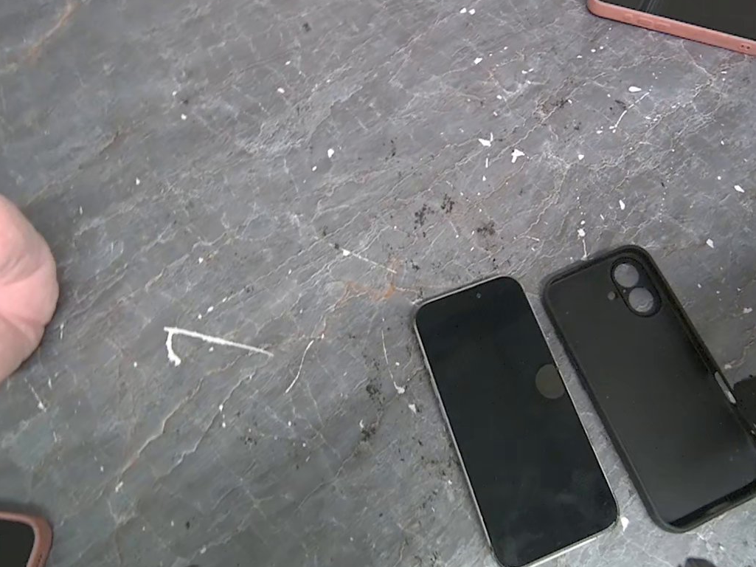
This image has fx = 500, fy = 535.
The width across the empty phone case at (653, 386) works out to 8.0 cm.
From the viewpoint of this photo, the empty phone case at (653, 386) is 29.2 cm away.
